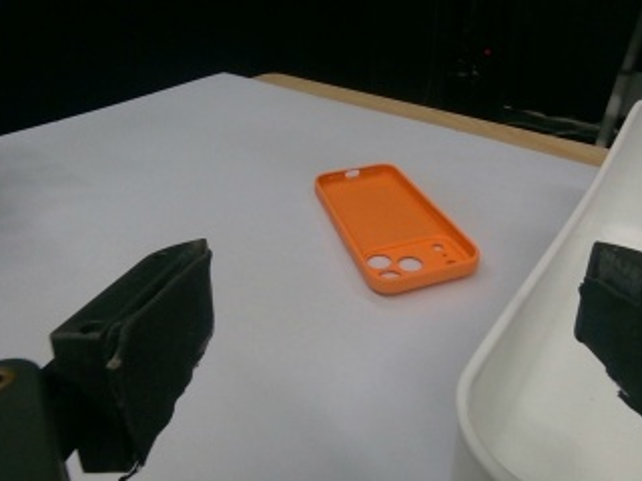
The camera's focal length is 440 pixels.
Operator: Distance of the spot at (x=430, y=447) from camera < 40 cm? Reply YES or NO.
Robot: YES
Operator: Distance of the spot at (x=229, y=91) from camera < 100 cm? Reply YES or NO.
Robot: YES
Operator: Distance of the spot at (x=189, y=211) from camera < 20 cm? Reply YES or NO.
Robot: NO
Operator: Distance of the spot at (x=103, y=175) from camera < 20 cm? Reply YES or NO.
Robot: NO
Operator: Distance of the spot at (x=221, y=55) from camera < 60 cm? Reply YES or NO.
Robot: NO
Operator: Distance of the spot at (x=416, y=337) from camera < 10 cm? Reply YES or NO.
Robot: NO
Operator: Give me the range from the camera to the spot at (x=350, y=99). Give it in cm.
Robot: 60.9
